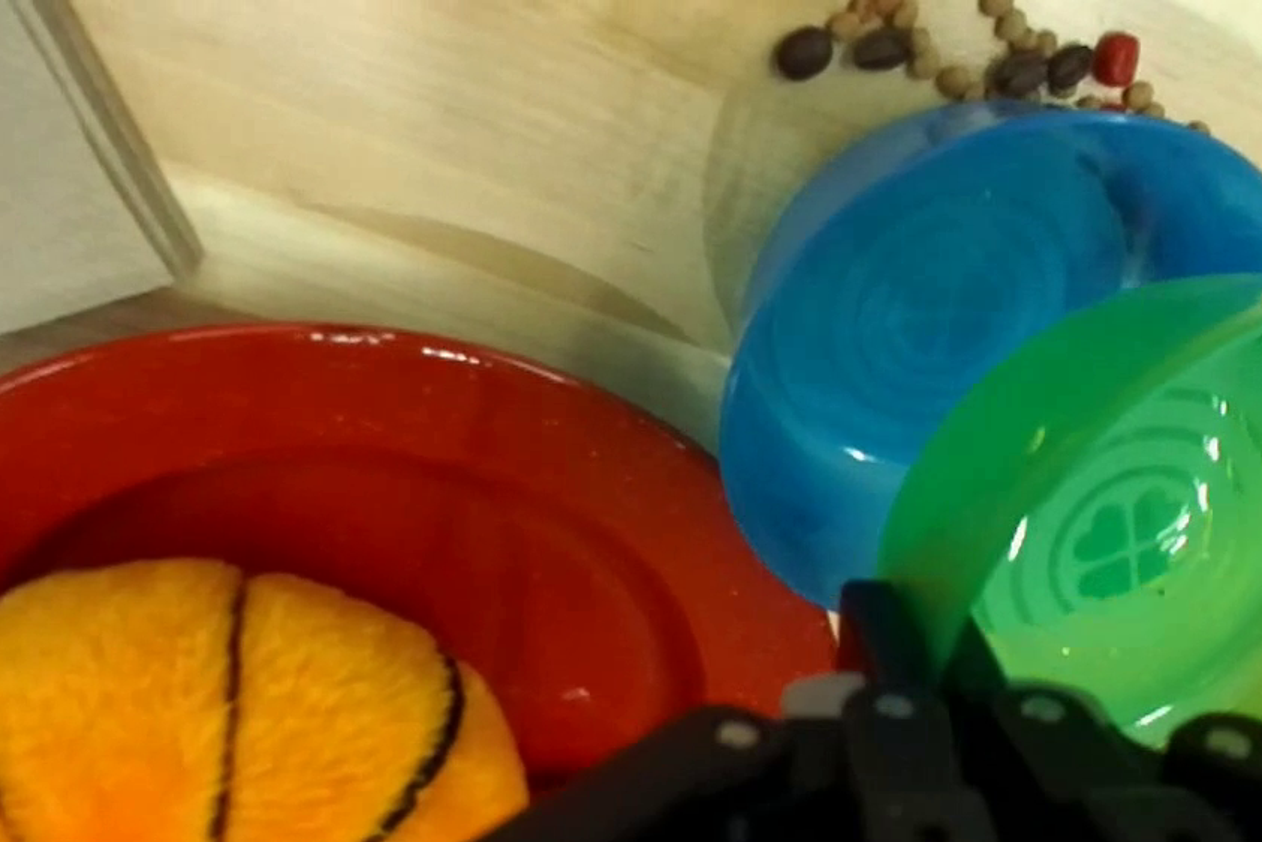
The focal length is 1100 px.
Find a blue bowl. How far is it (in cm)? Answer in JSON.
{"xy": [951, 313], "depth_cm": 24.5}
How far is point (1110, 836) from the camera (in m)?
0.097
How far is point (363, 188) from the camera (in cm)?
21.6
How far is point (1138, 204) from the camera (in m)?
0.224
